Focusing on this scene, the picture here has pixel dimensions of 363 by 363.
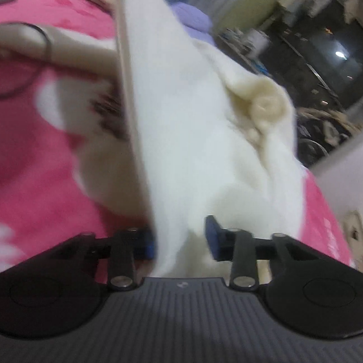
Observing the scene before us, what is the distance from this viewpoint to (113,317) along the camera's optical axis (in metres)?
0.043

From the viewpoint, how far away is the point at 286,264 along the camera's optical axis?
0.064 metres

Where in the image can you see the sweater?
[202,139]

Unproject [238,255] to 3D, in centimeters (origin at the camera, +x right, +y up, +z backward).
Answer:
(2.2, -2.9, -7.6)

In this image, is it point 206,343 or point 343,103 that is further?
point 343,103

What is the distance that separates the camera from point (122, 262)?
0.070 meters

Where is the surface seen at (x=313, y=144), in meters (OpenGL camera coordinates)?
(1.202, 0.334, -1.610)

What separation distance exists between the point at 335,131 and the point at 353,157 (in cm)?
47.7

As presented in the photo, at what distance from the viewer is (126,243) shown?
86 millimetres

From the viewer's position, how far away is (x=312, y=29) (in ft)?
6.343

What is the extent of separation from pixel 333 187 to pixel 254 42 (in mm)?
1497

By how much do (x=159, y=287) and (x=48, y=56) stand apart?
218mm

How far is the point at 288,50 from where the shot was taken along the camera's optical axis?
224.7cm

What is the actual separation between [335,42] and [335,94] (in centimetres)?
82.5

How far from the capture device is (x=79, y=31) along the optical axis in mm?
199

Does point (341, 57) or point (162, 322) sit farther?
point (341, 57)

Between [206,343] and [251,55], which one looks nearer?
[206,343]

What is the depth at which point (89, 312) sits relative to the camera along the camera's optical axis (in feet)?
0.140
